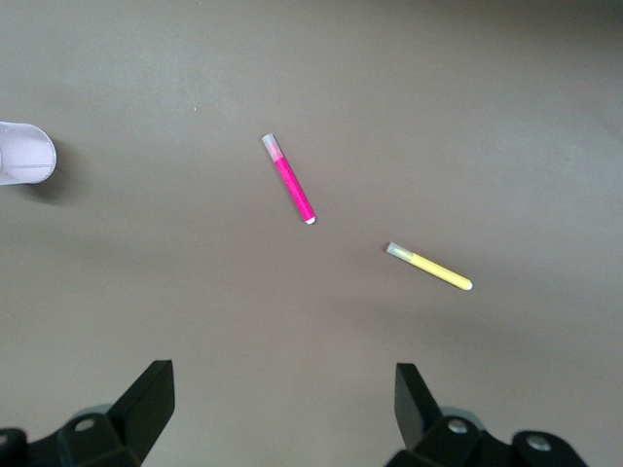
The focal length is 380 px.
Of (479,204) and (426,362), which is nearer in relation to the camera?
(479,204)

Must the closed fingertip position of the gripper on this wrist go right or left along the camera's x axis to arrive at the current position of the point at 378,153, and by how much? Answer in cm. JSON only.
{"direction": "right", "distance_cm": 9.8}

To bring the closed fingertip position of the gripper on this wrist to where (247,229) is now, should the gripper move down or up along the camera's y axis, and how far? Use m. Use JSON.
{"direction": "up", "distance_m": 0.068}

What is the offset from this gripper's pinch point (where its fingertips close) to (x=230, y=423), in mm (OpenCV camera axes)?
(-123, 243, 435)

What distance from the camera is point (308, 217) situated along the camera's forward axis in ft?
1.697

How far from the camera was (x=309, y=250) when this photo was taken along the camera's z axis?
53.9 centimetres

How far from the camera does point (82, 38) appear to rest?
19.43 inches

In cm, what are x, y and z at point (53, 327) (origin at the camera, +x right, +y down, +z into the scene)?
(-40.3, 14.3, 57.6)

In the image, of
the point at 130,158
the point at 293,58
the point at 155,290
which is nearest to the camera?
the point at 293,58

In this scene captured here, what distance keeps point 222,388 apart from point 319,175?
1.190ft

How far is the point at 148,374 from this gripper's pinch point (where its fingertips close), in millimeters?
57

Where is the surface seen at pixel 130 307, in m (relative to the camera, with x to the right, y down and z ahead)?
(-0.276, 0.110, 0.565)

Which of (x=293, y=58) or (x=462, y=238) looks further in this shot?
(x=462, y=238)

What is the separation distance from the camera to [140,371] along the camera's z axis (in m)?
0.585

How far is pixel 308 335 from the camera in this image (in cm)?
56.5

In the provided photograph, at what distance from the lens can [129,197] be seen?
20.98 inches

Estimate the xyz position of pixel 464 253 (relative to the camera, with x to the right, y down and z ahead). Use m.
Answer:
(0.214, 0.026, 0.533)

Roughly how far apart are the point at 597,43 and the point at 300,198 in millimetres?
427

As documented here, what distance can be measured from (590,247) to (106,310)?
0.712m

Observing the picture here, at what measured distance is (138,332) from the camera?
22.54 inches

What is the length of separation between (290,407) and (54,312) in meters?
0.391

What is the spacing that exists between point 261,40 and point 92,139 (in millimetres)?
269

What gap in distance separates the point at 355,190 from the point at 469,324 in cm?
26.1

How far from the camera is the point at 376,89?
494 mm

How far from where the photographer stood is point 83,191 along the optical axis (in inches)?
20.99

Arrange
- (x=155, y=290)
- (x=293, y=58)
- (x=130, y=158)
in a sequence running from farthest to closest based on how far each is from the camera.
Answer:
(x=155, y=290), (x=130, y=158), (x=293, y=58)

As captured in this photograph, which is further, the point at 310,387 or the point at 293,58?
the point at 310,387
